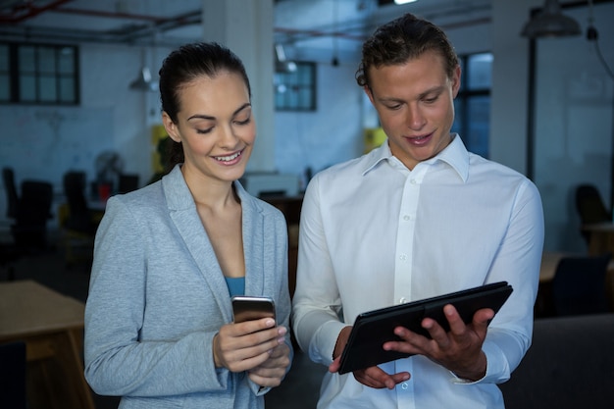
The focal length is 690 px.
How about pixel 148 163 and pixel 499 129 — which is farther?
pixel 148 163

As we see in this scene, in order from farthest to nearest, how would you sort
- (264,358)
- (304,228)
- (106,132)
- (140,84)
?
(106,132)
(140,84)
(304,228)
(264,358)

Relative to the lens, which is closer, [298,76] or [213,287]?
[213,287]

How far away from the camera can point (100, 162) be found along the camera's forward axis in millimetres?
12133

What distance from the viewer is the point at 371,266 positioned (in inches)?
61.7

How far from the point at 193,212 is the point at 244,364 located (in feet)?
1.29

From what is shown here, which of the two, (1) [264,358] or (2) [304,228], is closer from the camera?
(1) [264,358]

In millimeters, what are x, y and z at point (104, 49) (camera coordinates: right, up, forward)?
(-3654, 2796, 12500)

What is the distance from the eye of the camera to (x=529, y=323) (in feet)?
4.89

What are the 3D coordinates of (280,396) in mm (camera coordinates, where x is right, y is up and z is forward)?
(-174, -1239, 4465)

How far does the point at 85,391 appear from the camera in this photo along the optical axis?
3369 mm

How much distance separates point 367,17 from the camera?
14.0 m

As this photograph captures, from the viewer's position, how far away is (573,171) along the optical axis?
8227 mm

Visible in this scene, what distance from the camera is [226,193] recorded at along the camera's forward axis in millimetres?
1678

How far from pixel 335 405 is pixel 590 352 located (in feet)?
3.50

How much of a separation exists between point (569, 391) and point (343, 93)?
13232 mm

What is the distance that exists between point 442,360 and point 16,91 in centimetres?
1165

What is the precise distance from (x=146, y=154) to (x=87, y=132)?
1.25 m

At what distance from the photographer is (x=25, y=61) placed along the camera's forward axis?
38.5ft

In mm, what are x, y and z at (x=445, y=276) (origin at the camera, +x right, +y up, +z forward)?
(303, -156, 1511)

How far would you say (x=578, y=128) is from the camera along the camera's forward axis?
26.6ft

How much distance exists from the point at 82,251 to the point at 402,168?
8406 mm

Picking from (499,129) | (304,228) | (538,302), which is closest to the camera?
(304,228)
